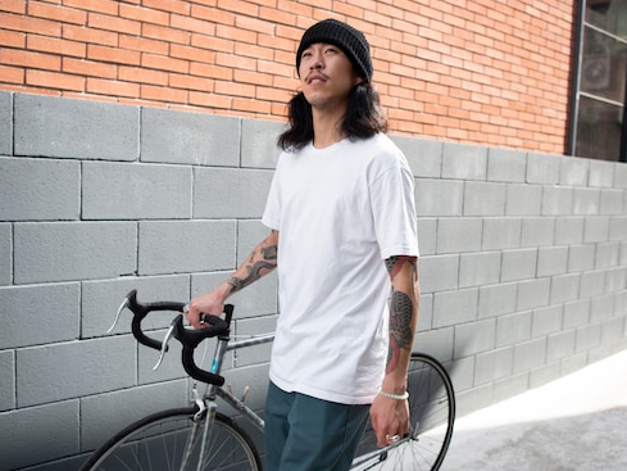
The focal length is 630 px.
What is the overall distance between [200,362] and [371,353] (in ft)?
4.35

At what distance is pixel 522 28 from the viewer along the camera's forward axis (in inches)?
197

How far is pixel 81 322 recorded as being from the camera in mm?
2678

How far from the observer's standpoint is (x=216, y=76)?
10.1ft

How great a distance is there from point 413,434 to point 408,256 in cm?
185

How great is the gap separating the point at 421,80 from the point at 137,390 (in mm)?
2662

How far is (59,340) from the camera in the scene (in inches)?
104

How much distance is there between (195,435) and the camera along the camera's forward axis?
7.67 feet

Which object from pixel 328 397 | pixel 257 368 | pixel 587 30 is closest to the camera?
pixel 328 397

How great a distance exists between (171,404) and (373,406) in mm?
1489

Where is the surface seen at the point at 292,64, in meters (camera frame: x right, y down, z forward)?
(-0.11, -0.92, 3.40)

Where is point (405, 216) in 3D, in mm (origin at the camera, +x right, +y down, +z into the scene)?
(271, -56, 1829)

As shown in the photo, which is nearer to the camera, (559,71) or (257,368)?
(257,368)

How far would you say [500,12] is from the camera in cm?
478

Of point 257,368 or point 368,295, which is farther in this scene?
point 257,368

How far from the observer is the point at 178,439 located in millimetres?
2504

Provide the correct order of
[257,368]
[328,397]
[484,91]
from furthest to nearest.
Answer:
1. [484,91]
2. [257,368]
3. [328,397]

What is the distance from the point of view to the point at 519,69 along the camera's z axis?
501cm

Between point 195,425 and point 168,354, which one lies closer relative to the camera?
point 195,425

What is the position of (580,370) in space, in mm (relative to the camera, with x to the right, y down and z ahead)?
(2485, 1254, 5759)

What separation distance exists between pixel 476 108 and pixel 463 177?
636 mm

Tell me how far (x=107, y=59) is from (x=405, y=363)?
184cm

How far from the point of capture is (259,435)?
10.8 feet
